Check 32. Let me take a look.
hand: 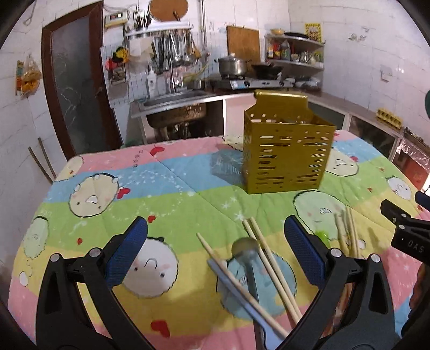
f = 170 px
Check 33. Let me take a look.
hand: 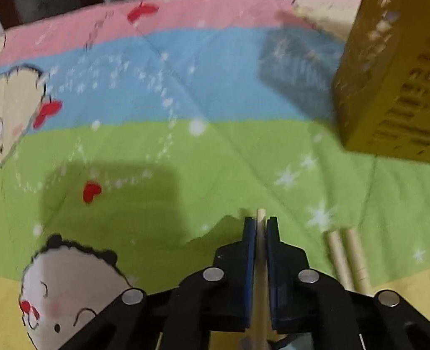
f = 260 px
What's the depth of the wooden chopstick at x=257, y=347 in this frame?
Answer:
About 9.2 centimeters.
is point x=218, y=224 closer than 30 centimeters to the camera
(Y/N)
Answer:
Y.
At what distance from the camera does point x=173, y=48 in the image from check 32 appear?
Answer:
About 110.0 centimeters.
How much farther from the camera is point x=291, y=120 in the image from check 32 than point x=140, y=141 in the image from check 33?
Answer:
12.0 centimeters.
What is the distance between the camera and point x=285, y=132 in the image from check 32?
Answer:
About 22.3 centimeters.
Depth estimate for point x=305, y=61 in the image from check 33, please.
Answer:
About 19.7 centimeters.
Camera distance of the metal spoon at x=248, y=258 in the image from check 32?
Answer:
About 18.8 centimeters.
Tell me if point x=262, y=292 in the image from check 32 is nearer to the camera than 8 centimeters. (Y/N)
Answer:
N.
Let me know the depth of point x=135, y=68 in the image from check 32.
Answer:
About 111.8 centimeters.
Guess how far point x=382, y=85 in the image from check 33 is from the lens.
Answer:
About 11.0 centimeters.
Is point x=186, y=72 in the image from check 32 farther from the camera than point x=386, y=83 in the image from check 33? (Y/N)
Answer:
Y.
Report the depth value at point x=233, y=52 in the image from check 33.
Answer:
About 20.5 centimeters.
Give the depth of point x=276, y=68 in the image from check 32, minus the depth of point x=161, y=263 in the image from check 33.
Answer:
113.5 centimeters.
